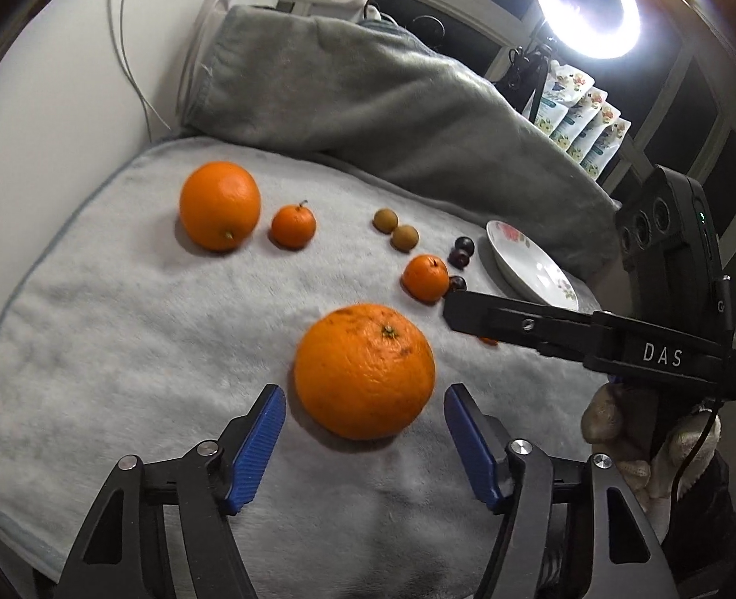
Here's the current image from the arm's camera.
Operator: Compute the depth of the spot at 468,400 in camera coordinates. (in inches) Round it.
Robot: Around 4in.
Operator: What's the range from the camera to the spot at 389,539? (in inches) Round it.
Robot: Around 4in.
Operator: What's the z-distance of the spot at 318,489 from the camera? (in inches) Round it.
Robot: Around 5in.
Operator: What distance is the spot at 227,234 from the camera at? (in inches) Round it.
Robot: Around 7in.
Operator: So how far away from us is the spot at 271,115 in this picture? (in inches) Round it.
Robot: Around 12in.
